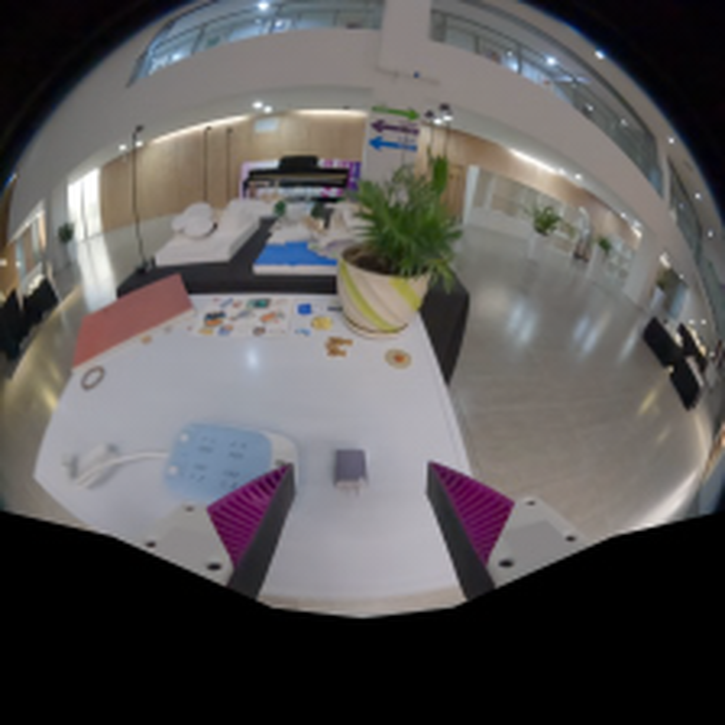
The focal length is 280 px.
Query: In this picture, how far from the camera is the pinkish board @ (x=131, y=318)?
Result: Around 20.8 inches
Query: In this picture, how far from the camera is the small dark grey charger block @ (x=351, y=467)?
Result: Around 13.4 inches
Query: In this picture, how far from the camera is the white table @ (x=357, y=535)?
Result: Around 11.4 inches
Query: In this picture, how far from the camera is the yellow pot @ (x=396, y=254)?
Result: Around 17.6 inches
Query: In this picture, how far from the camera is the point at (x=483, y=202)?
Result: Around 183.6 inches
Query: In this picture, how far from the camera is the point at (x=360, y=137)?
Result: Around 156.5 inches
